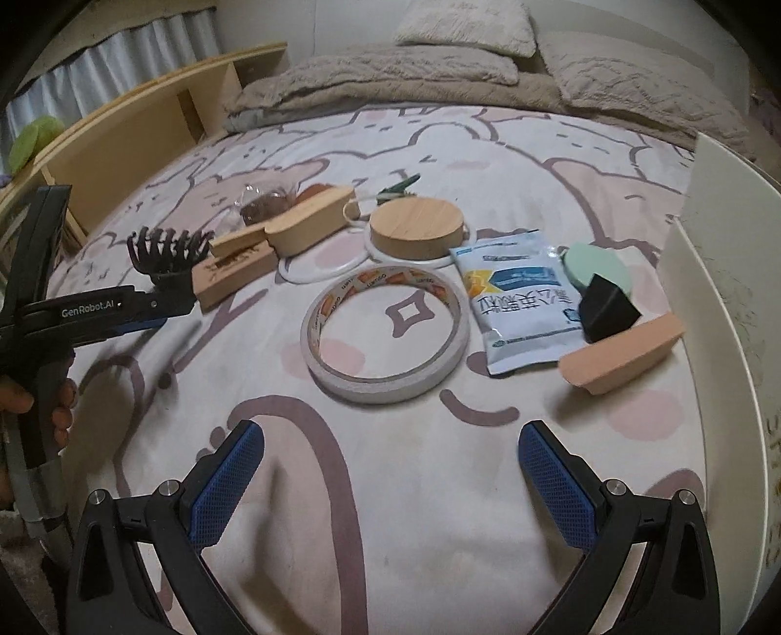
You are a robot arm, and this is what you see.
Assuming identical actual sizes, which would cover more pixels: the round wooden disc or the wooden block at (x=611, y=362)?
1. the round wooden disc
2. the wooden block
2
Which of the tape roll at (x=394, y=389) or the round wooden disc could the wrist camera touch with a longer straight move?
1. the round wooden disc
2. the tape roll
1
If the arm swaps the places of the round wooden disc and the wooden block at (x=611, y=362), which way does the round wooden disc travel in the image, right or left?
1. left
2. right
2
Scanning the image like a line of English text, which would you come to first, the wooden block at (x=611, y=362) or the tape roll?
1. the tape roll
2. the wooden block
1
